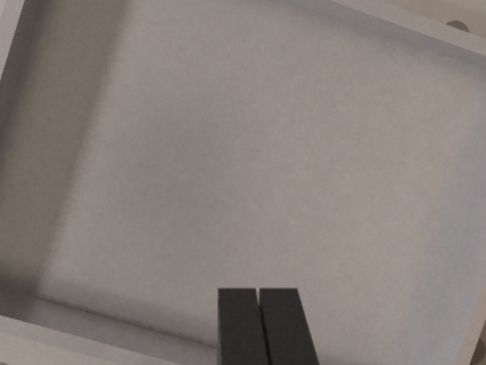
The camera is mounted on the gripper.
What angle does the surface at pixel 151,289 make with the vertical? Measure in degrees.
90°
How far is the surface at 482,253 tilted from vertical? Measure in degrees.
0°
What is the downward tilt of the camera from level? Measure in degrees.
77°
